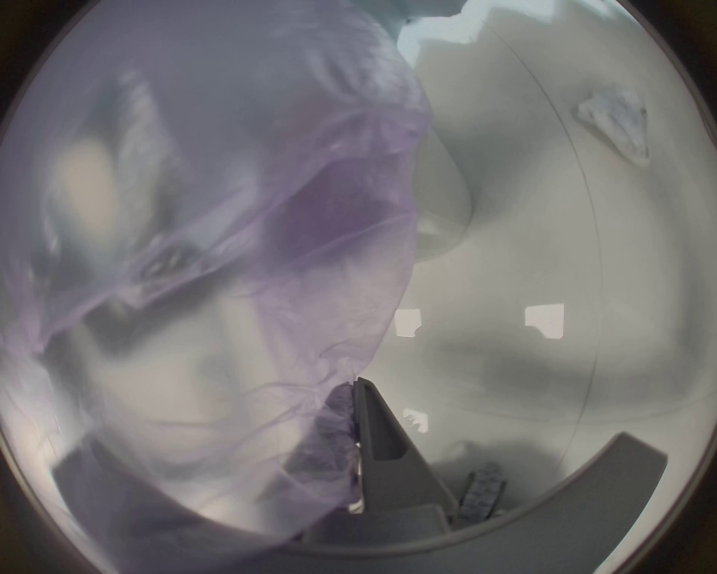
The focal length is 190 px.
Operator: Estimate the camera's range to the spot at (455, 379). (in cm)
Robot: Roughly 31.7cm
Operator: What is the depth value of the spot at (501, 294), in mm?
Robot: Roughly 255mm
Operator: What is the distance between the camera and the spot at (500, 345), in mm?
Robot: Roughly 259mm
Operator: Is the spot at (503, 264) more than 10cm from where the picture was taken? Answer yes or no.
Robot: Yes
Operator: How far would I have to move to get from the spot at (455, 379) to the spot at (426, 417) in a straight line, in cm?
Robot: Roughly 12.6cm
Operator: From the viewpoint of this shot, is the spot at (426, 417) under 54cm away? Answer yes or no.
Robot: Yes
